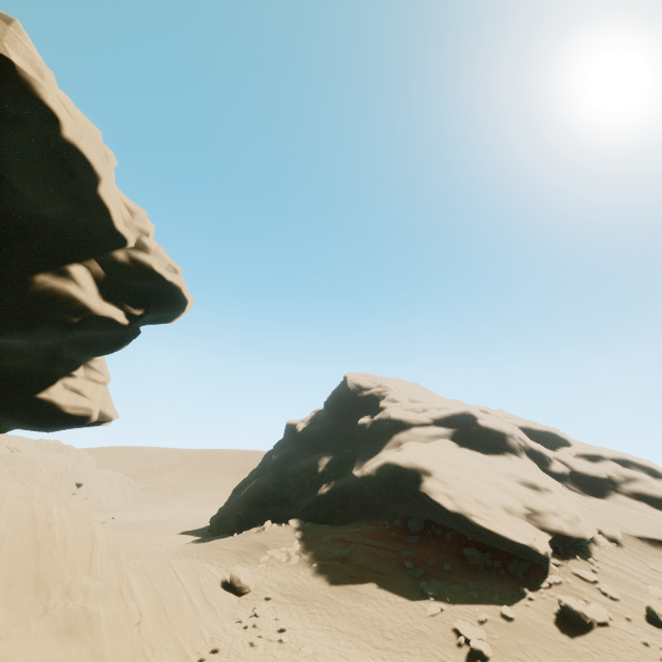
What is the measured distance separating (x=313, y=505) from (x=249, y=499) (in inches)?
412

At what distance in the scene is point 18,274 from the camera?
23.3 feet

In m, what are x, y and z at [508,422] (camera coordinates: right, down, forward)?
(18.64, 9.62, 34.78)

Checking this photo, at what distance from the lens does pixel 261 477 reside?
143 ft

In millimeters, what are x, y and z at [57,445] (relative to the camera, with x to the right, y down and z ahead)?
(-57033, 23827, 69000)

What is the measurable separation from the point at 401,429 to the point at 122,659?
1146 inches

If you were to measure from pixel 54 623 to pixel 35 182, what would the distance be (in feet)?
39.1

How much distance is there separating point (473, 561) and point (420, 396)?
23.6m

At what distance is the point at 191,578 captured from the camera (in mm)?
19672

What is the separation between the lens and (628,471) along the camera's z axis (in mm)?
31422

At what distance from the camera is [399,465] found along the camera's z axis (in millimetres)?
27203

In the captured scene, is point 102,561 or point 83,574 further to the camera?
point 102,561

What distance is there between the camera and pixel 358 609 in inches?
704

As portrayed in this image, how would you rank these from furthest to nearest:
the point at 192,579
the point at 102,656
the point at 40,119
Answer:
the point at 192,579, the point at 102,656, the point at 40,119

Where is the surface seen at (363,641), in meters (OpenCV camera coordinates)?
(1.52, 14.45, 15.39)

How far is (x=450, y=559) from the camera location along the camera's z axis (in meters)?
21.3

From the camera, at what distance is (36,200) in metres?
6.84

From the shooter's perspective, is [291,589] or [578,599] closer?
[578,599]

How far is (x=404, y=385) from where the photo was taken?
48594 millimetres

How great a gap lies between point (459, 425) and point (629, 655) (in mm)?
19953

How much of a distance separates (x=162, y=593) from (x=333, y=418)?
3038 centimetres

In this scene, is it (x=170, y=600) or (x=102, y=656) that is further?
(x=170, y=600)

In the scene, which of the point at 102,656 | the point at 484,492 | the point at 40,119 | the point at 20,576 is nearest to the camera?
the point at 40,119
